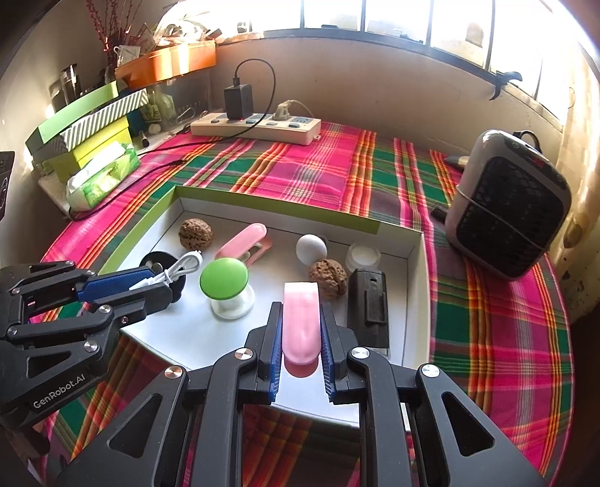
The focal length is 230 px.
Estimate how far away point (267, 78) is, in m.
0.442
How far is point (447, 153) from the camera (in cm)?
41.1
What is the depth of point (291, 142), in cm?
34.6
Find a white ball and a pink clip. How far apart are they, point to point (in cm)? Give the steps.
White ball: pixel (311, 249), depth: about 17.4 cm
Pink clip: pixel (253, 235), depth: about 17.6 cm
Offset across the image: about 4.6 cm
Depth offset = 17.6 - 17.4 = 0.2 cm
Straight-line distance = sqrt(offset across the image^2 + depth offset^2) = sqrt(4.6^2 + 0.2^2) = 4.6 cm
